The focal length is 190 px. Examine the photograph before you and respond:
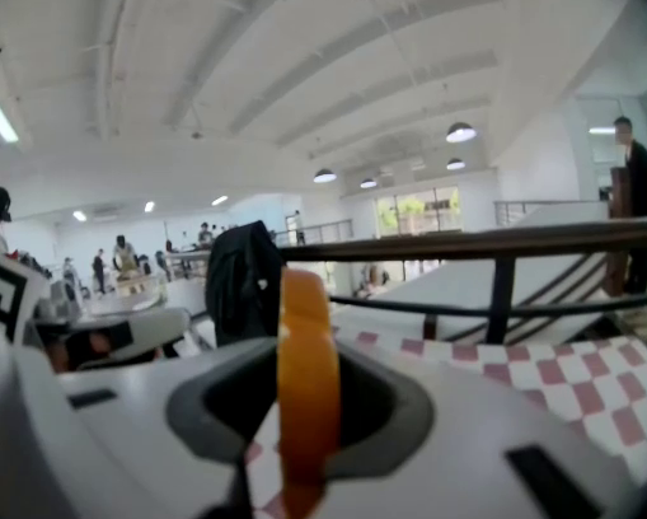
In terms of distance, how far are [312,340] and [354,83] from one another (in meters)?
3.99

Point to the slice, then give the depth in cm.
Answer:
[306,372], 7.4 cm

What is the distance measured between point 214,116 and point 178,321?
4161mm

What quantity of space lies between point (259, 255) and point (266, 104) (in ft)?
11.61

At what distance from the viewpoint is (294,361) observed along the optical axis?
0.07 metres

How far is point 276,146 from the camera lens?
171.03 inches

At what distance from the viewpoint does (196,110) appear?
7.526ft

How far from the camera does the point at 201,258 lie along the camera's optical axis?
1437 mm

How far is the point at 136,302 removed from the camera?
1.02 meters

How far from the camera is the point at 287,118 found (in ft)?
11.11

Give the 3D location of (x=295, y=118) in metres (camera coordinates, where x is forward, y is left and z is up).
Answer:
(3.444, 0.525, 2.981)

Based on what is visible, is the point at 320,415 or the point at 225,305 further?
the point at 225,305

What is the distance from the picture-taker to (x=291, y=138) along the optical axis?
4.01 m

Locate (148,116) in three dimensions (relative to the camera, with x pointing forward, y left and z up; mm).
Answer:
(1859, 2802, 2343)

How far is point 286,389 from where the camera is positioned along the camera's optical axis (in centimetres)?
7.0

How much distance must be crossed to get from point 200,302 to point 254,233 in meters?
0.76
